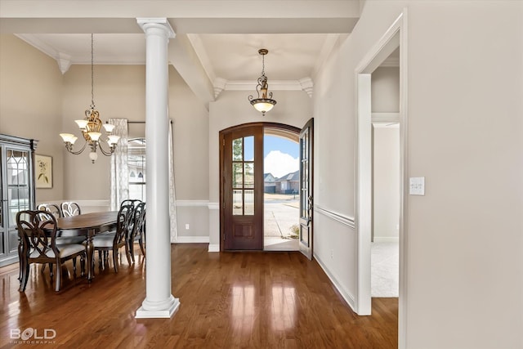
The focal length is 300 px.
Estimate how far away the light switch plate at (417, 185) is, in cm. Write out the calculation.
Endpoints: (417, 176), (417, 195)
Physical size ≈ 11.0 cm
Apparent size = 195 - 176 = 19 px
Depth = focal length · physical size / apparent size = 300 · 11.0 / 19 = 173.7 cm
